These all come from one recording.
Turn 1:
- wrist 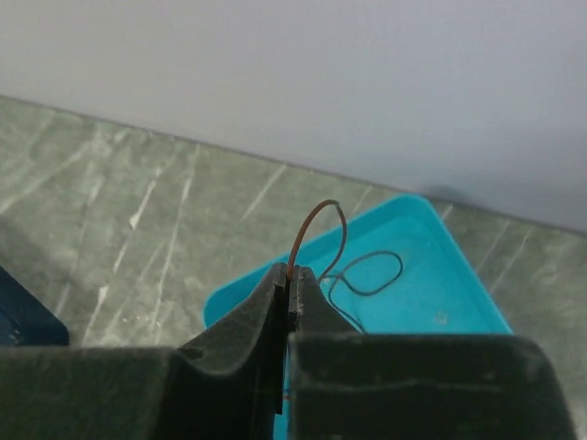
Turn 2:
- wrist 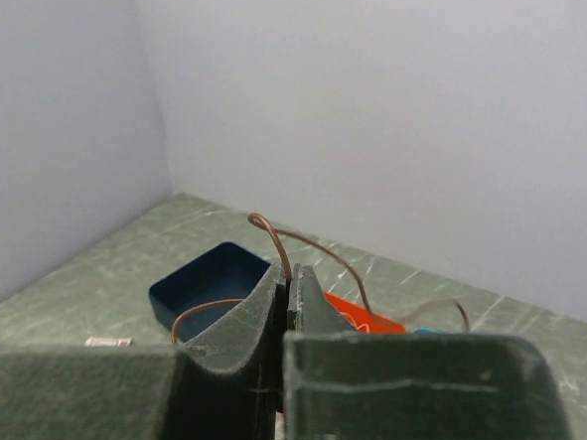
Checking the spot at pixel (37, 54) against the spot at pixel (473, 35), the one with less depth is the spot at pixel (473, 35).
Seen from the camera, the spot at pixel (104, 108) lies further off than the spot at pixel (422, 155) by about 19 centimeters.
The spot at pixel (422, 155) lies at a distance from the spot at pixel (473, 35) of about 19 centimeters.
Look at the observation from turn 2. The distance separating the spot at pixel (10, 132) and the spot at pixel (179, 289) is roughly 40 centimeters.
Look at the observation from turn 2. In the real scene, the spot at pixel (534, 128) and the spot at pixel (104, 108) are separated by 80 centimeters, point to point.
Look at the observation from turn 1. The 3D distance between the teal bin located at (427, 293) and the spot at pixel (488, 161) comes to 11 centimeters.
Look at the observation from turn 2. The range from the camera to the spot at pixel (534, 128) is 59 centimeters.
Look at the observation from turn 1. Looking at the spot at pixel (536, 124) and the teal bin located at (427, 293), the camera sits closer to the spot at pixel (536, 124).
